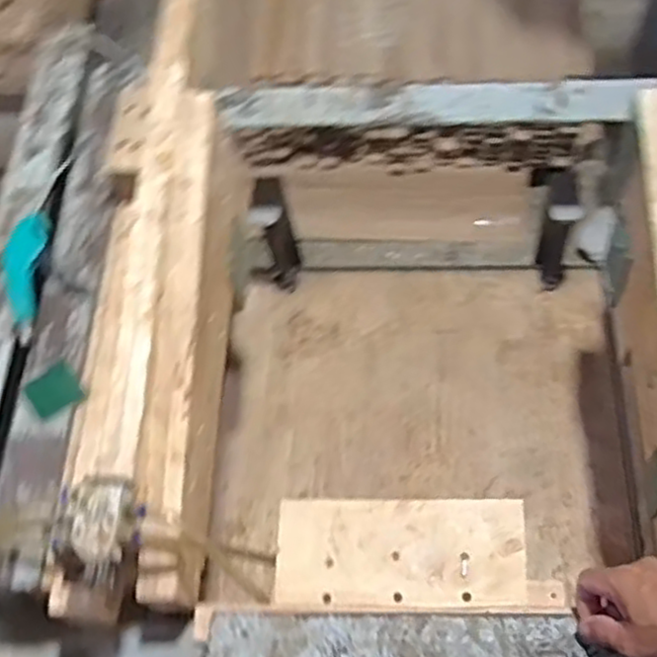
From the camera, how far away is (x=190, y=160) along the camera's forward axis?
2.909ft

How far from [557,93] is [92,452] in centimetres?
80.7

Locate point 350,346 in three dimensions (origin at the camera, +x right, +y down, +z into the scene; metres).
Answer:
(0.042, 0.035, 1.364)

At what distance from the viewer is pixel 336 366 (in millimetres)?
1356

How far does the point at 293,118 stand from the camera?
115.6 cm

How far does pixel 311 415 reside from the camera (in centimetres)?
130.7

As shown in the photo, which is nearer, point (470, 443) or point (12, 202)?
point (12, 202)

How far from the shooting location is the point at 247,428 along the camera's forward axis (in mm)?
1326

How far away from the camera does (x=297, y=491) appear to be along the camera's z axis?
1.222 metres

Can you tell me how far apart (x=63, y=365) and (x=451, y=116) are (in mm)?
634

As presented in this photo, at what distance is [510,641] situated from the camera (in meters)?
0.634

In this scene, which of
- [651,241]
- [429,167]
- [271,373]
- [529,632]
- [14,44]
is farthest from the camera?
[14,44]

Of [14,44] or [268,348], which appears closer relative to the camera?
[268,348]

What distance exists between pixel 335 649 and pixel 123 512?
0.234 meters

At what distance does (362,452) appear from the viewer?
1253 millimetres

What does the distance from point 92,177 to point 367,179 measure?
3.278ft

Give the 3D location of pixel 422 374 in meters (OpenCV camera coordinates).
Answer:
(0.167, 0.084, 1.314)

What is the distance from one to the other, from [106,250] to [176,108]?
0.596 feet

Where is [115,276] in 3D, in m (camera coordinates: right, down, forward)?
(-0.239, -0.056, 0.891)

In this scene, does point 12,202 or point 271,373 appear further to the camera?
point 271,373

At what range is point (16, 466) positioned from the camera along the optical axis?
795 mm

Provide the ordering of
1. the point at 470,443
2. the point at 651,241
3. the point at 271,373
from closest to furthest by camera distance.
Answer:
the point at 651,241, the point at 470,443, the point at 271,373

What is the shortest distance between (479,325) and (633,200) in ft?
1.779
